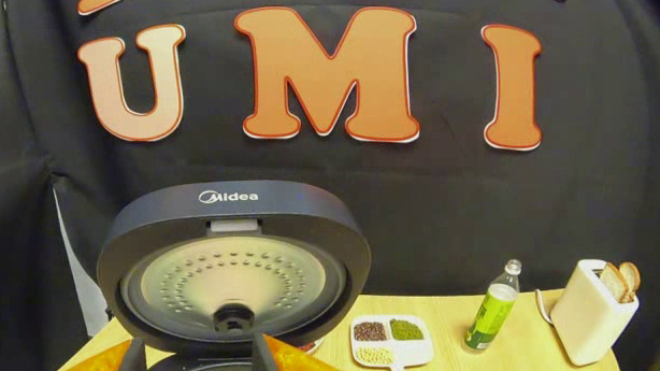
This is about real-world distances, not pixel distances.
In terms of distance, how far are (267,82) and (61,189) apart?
75.3 centimetres

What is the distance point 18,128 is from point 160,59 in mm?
507

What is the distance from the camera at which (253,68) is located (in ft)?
2.216

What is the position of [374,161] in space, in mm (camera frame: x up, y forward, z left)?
(54, 705, -94)

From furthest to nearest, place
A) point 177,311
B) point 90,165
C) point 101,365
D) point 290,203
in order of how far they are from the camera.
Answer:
1. point 90,165
2. point 177,311
3. point 290,203
4. point 101,365

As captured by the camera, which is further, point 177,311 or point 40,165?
point 40,165

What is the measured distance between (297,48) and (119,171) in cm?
61.7

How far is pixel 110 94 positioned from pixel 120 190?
335 millimetres

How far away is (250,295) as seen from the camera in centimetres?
30.6

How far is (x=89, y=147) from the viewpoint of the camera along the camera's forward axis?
82.3 centimetres

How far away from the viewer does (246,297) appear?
1.010 feet

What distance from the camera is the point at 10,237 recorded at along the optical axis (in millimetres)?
601

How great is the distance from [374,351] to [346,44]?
2.107 feet

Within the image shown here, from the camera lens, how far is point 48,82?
0.705 meters

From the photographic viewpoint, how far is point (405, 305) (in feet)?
2.383

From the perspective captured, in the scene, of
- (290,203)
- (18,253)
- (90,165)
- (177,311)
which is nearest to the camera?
(290,203)

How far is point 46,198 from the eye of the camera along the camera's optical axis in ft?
2.533

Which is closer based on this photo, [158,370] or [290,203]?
[290,203]

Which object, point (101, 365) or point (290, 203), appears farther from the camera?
point (290, 203)

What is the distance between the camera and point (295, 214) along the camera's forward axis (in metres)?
0.216

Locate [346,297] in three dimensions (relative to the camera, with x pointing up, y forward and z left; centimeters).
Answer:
(-11.6, 31.1, -2.2)

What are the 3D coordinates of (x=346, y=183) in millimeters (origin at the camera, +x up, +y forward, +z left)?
(5, 725, -36)

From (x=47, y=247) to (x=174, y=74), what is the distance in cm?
72.6
